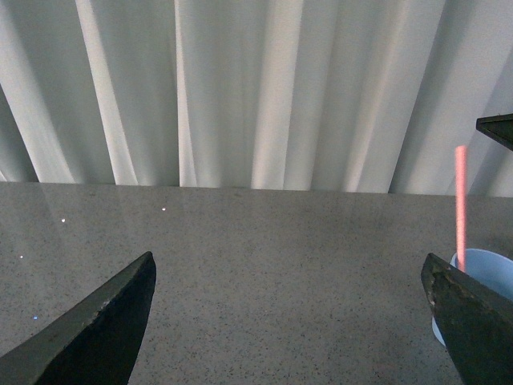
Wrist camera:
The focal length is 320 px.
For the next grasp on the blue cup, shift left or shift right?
right
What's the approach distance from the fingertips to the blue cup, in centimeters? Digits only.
18.8
